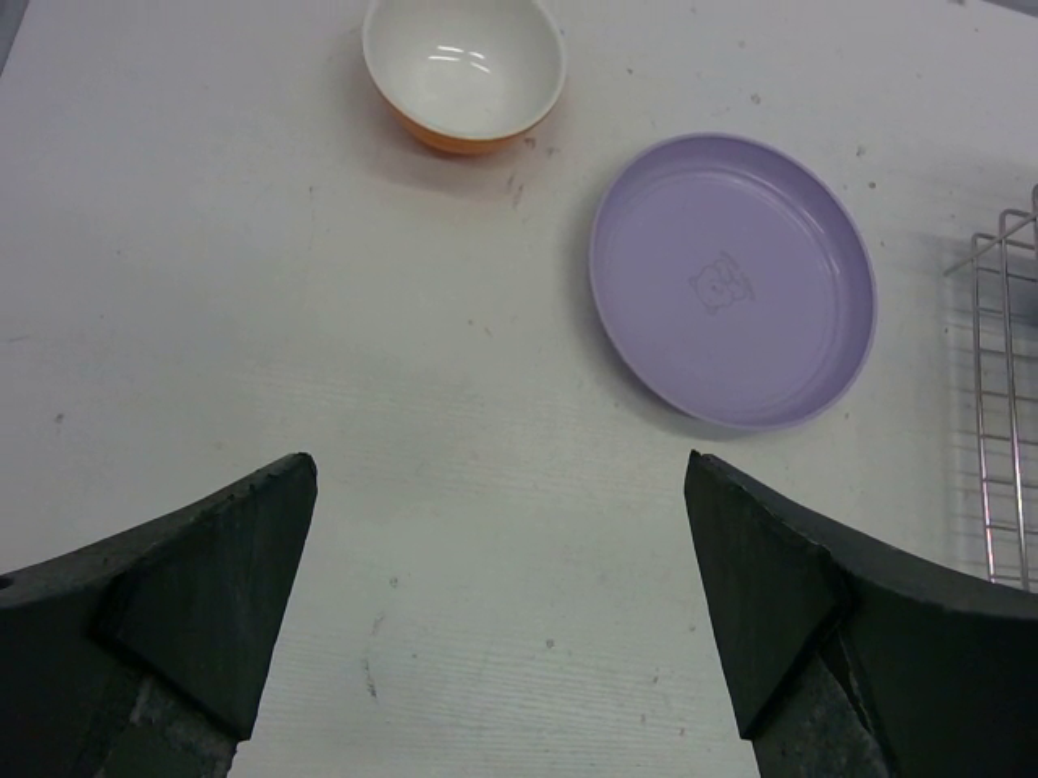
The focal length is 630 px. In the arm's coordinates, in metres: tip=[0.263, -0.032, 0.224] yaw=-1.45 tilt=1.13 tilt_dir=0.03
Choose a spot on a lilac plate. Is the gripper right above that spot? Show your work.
Lilac plate: at (733, 284)
Going straight down, the gripper lands at: (433, 541)
Gap right in the picture ~ 0.189 m
Gap up in the picture ~ 0.166 m
Picture right, in the arm's axes = (cos(yaw), sin(yaw)) = (cos(-1.45), sin(-1.45)) = (0.121, -0.993)
Picture up, in the arm's axes = (-sin(yaw), cos(yaw)) = (0.993, 0.121)
Move = gap right * picture right + gap up * picture up = 0.189 * (0.121, -0.993) + 0.166 * (0.993, 0.121) = (0.188, -0.168) m
New position = tip + move = (0.263, -0.032) + (0.188, -0.168) = (0.451, -0.200) m
Length of the move = sqrt(0.188**2 + (-0.168)**2) = 0.252 m
Lined up (within 0.02 m)? 0.252 >= 0.02, so no
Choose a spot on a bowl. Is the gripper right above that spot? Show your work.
Bowl: at (471, 72)
Going straight down, the gripper lands at: (433, 541)
Gap right in the picture ~ 0.009 m
Gap up in the picture ~ 0.292 m
Picture right, in the arm's axes = (cos(yaw), sin(yaw)) = (cos(-1.45), sin(-1.45)) = (0.121, -0.993)
Picture up, in the arm's axes = (-sin(yaw), cos(yaw)) = (0.993, 0.121)
Move = gap right * picture right + gap up * picture up = 0.009 * (0.121, -0.993) + 0.292 * (0.993, 0.121) = (0.291, 0.026) m
New position = tip + move = (0.263, -0.032) + (0.291, 0.026) = (0.554, -0.006) m
Length of the move = sqrt(0.291**2 + 0.026**2) = 0.292 m
Lined up (within 0.02 m)? 0.292 >= 0.02, so no
